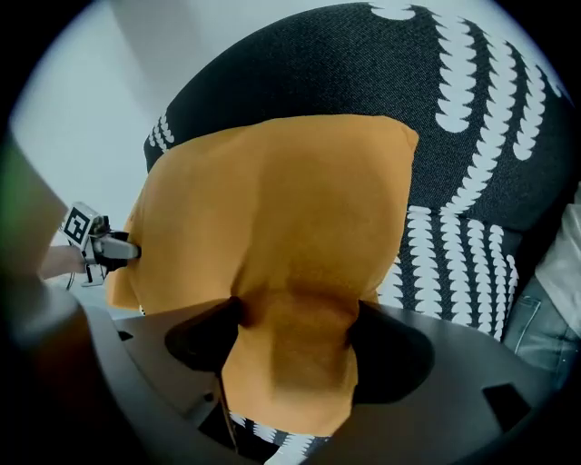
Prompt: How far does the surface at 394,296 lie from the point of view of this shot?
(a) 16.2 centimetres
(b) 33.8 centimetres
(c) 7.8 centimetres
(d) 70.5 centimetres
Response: (a)

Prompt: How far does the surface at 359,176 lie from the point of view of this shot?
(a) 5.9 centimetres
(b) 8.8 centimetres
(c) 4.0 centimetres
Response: (b)

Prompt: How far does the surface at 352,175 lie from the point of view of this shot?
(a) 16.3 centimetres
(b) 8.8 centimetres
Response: (b)

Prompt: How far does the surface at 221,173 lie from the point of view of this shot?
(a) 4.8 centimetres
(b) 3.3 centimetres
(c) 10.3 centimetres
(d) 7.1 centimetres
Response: (c)

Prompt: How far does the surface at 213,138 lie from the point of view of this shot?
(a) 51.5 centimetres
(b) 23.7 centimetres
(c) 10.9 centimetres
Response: (c)

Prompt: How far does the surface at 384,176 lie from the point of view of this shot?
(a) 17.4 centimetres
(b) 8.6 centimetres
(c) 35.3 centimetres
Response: (b)

